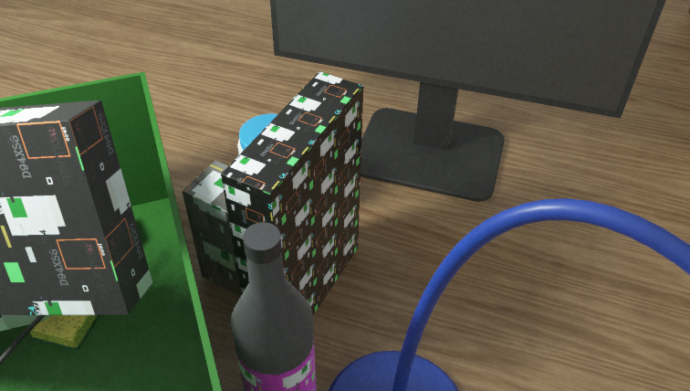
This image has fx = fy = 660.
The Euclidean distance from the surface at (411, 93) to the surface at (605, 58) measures 15.1 inches.
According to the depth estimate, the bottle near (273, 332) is 22.8 inches from the camera.
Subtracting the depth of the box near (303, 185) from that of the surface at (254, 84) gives 20.4 inches.
